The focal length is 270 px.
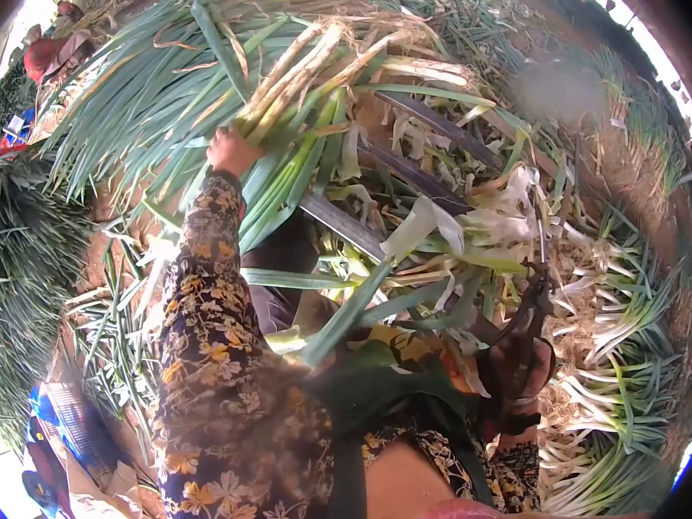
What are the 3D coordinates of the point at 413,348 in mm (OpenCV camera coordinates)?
(167, 215, 613)

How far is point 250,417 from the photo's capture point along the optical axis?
0.15 metres

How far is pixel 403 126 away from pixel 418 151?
11.5 cm

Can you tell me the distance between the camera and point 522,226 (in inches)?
17.93

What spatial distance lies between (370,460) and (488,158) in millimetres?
635

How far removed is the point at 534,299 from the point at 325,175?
18.58 inches

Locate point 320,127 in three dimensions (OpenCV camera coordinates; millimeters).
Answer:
(-49, -267, 492)

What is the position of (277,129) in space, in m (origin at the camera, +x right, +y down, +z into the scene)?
(-0.133, -0.260, 0.474)

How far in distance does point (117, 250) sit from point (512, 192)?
1.40 metres

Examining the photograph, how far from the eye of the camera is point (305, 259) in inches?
29.29

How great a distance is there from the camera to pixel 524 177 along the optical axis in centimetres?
51.1

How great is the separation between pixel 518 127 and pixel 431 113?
266 mm

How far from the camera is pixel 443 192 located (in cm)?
51.1

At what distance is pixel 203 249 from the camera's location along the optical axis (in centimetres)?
27.0

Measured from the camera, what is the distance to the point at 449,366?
0.51 metres

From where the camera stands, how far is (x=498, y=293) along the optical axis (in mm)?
820

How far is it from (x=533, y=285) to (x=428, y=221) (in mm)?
242

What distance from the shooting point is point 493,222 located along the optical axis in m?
0.47
